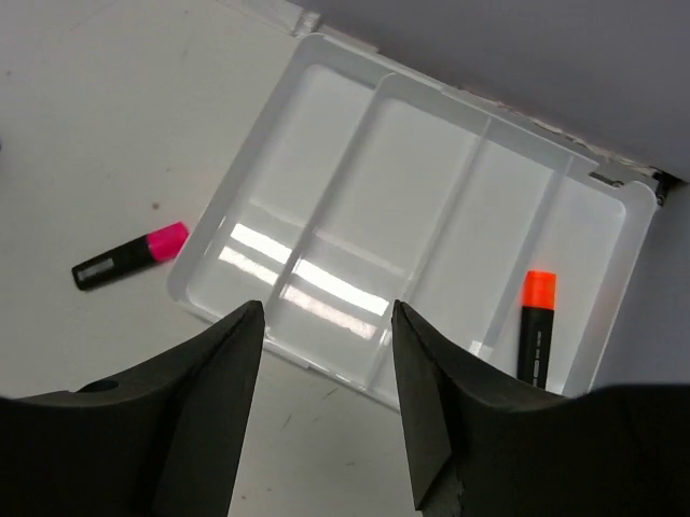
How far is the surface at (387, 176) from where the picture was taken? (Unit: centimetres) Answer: ~39.7 centimetres
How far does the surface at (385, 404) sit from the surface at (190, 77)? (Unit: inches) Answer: ~14.3 inches
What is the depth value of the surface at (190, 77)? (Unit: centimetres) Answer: ~41.5 centimetres
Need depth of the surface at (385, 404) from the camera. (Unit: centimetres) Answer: ~36.3 centimetres
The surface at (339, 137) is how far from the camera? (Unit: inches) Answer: ~15.9 inches
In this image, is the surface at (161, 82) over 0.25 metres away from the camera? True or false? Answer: true
